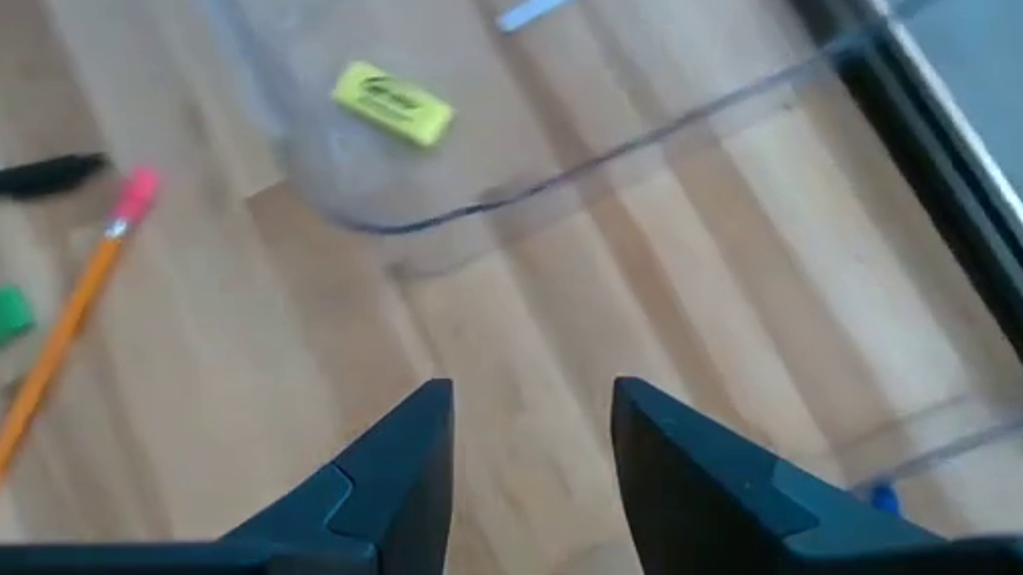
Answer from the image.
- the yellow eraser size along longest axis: 5.5 cm
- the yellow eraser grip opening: 2.4 cm
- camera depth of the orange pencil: 28.3 cm
